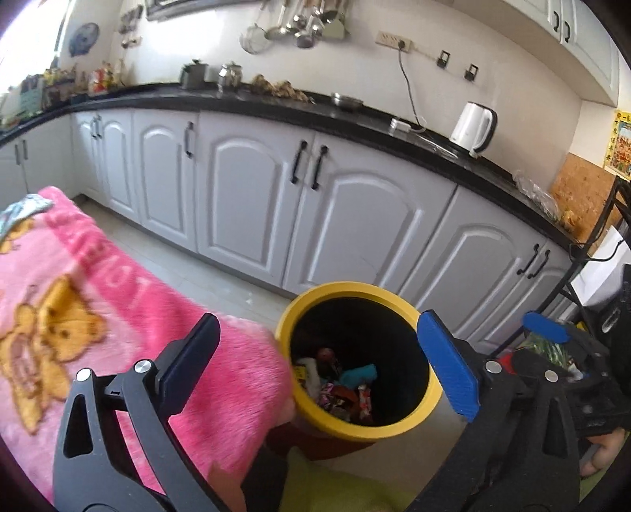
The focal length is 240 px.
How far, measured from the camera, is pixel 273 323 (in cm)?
92.0

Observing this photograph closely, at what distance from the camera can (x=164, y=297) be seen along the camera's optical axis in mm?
246

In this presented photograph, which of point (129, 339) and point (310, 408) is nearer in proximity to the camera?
point (129, 339)

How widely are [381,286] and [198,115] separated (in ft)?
2.708

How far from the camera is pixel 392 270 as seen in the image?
2.435 feet

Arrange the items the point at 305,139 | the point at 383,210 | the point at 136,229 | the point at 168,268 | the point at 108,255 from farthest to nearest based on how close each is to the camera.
the point at 136,229 > the point at 168,268 > the point at 383,210 > the point at 305,139 > the point at 108,255

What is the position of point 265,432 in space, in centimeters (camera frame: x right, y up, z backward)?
(-4.8, -17.3, -18.0)

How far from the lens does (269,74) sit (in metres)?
0.969

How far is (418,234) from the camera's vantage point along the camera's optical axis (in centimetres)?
65.2

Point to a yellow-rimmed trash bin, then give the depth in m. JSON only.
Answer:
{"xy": [396, 425], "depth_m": 0.238}

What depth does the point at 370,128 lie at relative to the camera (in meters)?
0.519

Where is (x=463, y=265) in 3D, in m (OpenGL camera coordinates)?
(0.461, -0.046, -0.657)

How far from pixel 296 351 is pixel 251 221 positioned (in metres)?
0.502

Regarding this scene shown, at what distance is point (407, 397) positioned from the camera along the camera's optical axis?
1.125 ft

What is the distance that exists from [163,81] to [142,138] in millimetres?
812

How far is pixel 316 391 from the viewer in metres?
0.406

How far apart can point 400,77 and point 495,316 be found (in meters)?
1.086

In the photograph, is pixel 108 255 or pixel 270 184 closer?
pixel 108 255

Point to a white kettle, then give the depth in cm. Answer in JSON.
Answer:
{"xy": [473, 130], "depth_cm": 71.6}
